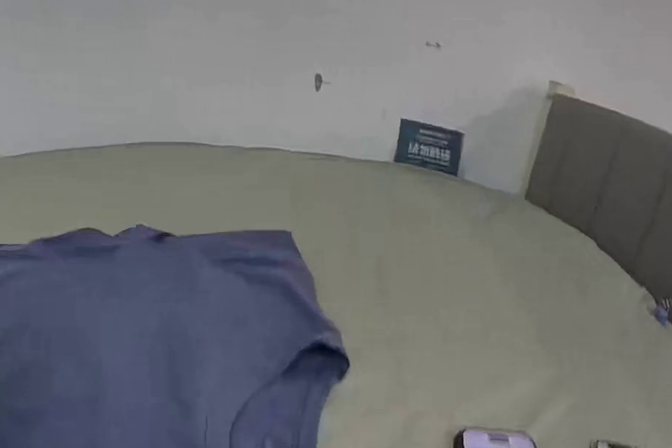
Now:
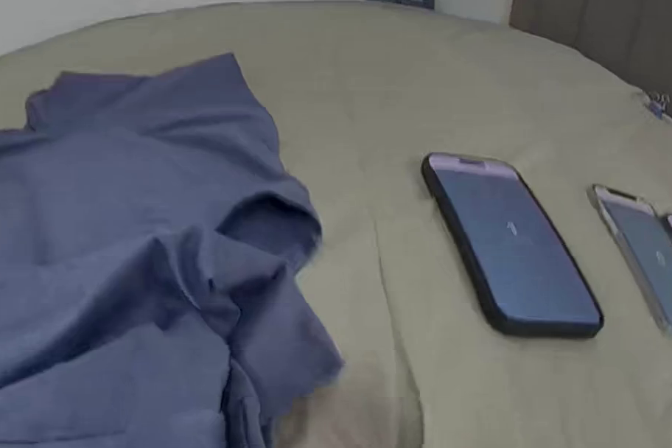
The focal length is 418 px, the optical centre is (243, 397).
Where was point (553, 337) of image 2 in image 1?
out of view
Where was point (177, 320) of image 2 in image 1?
out of view
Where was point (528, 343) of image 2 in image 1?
out of view
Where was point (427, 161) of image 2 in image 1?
[461, 439]
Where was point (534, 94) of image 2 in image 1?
[554, 321]
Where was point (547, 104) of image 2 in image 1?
[565, 334]
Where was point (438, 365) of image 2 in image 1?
out of view
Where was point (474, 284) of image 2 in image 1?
out of view
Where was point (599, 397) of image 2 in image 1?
out of view
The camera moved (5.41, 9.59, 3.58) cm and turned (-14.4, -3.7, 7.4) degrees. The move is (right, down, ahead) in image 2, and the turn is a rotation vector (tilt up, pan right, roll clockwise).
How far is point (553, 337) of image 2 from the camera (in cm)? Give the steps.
In image 1: out of view, so can't triangulate
Depth by eye: about 16.5 cm
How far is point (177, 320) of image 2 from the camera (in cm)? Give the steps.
In image 1: out of view, so can't triangulate
Depth by eye: about 17.7 cm
